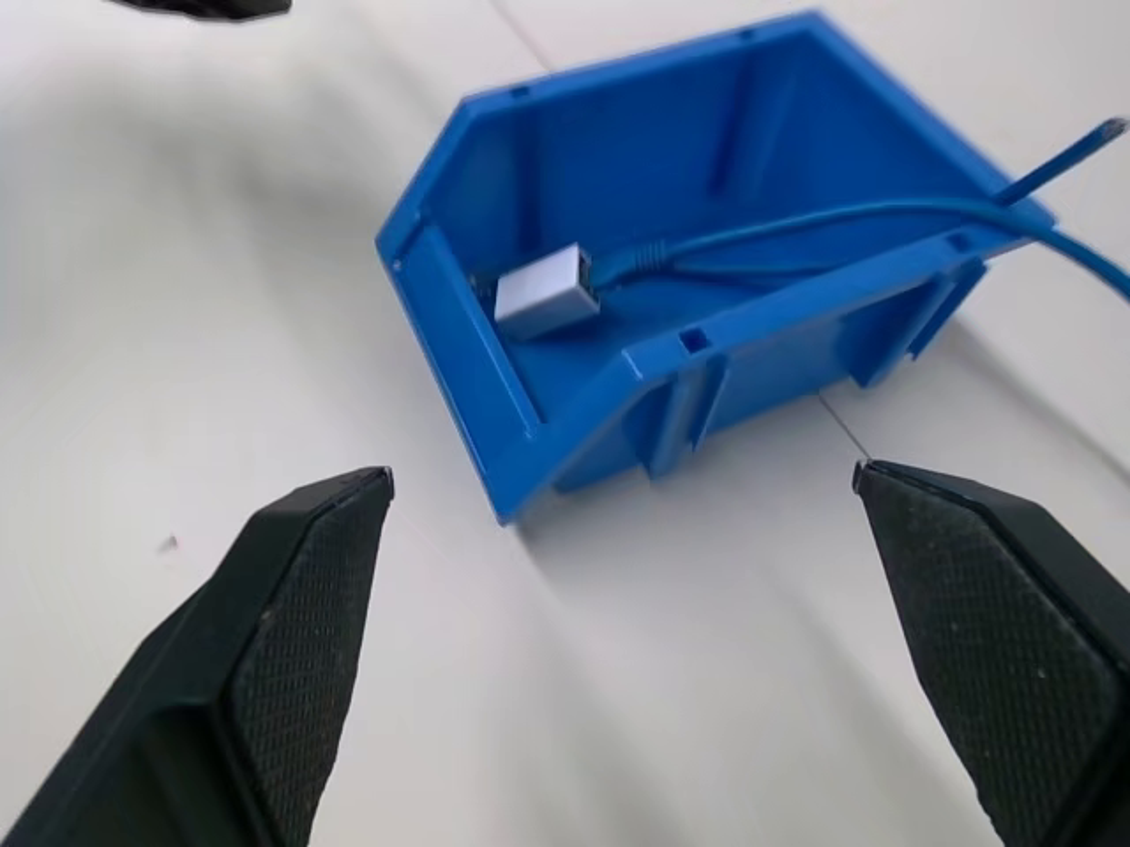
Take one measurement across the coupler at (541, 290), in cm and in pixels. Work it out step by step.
Physical span ≈ 2.5 cm
Opposite edges: (530, 264), (558, 329)
Apparent span = √((558 − 530)² + (329 − 264)²) = 71 px
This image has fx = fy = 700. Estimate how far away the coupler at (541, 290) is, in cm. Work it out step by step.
Distance = focal length × physical span / apparent span = 700 × 2.5 / 71 = 24.6 cm
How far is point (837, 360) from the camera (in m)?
0.232
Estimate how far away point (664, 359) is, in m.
0.168
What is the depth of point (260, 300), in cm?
27.7
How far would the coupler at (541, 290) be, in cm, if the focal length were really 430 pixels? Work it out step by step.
Distance = focal length × physical span / apparent span = 430 × 2.5 / 71 = 15.1 cm
